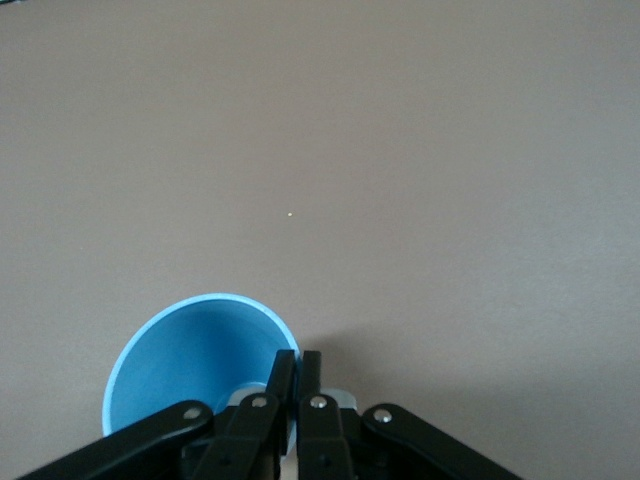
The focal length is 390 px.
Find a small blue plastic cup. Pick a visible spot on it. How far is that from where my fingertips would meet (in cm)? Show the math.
Where the fingertips would meet: at (298, 390), depth ≈ 16.4 cm
Small blue plastic cup: at (210, 345), depth ≈ 18.9 cm
Forward = object depth − fingertip depth = 18.9 − 16.4 = 2.5 cm
Right of the fingertips ≈ -4.5 cm
Down from the fingertips ≈ -1.3 cm
Straight-line distance = √(forward² + right² + down²) = √(2.5² + (-4.5)² + (-1.3)²) = 5.3 cm
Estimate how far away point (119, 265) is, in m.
0.309
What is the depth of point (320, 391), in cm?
13.4
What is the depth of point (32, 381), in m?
0.282
